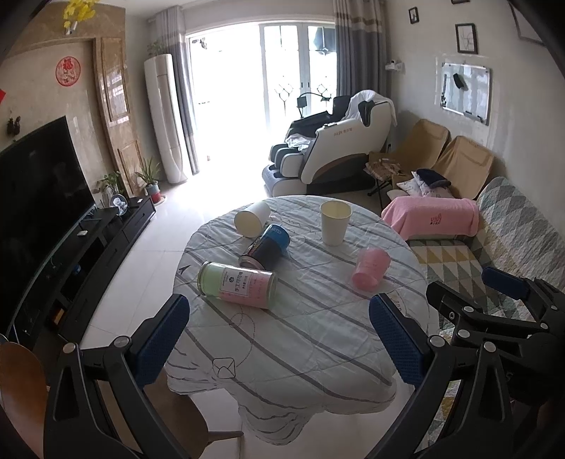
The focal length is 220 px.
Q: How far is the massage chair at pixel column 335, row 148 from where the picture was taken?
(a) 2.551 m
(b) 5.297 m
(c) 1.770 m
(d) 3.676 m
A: (c) 1.770 m
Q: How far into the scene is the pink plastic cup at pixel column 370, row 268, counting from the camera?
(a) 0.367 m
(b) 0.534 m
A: (a) 0.367 m
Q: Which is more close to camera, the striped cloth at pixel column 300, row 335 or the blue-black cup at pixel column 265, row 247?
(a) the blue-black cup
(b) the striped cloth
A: (b) the striped cloth
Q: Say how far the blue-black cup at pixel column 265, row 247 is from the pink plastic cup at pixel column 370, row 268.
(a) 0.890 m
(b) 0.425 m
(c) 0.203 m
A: (c) 0.203 m
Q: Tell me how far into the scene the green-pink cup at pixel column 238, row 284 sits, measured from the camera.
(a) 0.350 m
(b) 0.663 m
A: (a) 0.350 m
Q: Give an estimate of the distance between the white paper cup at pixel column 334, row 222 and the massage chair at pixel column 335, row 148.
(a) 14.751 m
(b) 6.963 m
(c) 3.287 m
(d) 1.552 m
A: (d) 1.552 m
